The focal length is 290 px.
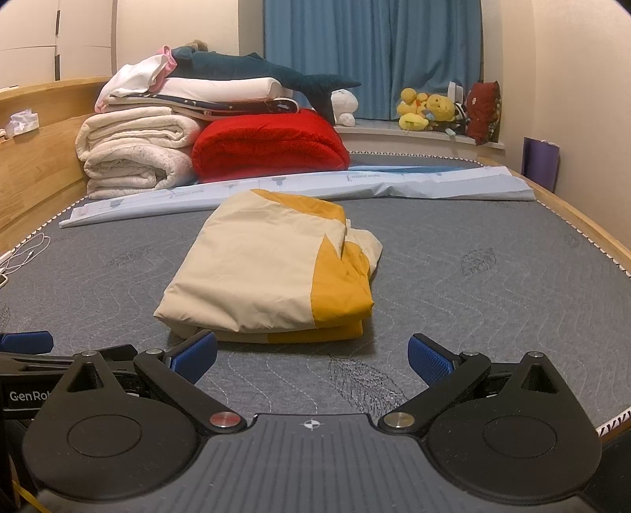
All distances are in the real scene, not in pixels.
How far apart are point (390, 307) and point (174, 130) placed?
41.02 inches

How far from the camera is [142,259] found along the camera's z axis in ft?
2.026

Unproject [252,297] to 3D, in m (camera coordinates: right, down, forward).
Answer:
(-0.080, 0.044, 0.375)

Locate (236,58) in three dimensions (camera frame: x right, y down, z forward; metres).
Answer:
(-0.338, -0.888, 1.024)

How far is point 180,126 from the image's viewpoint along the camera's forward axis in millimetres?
982

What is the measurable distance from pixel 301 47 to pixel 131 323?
213.8cm

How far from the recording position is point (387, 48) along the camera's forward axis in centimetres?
170.2

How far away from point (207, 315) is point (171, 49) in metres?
1.275

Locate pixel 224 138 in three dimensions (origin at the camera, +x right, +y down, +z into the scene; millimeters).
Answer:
(-316, -444, 950)

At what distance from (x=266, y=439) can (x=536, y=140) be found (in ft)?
5.613

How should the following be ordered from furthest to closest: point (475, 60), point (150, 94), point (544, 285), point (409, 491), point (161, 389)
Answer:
1. point (475, 60)
2. point (150, 94)
3. point (544, 285)
4. point (161, 389)
5. point (409, 491)

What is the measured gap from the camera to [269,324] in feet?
1.203

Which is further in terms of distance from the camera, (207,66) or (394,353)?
(207,66)

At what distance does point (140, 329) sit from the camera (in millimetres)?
425

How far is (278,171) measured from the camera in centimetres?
104.5

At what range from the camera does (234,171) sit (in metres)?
1.037

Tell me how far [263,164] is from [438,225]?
64.7cm

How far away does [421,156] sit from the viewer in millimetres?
1436

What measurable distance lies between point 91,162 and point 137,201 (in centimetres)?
40.4

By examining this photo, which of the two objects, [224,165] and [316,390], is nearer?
[316,390]

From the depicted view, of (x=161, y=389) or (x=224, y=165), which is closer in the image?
(x=161, y=389)

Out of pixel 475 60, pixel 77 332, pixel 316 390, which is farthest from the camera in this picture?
pixel 475 60

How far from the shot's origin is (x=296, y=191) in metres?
0.933
